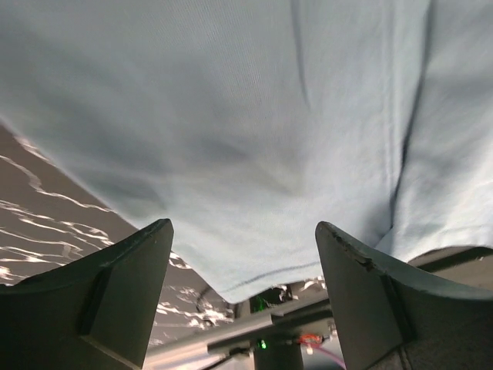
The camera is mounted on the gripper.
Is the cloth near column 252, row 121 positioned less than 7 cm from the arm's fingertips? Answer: yes
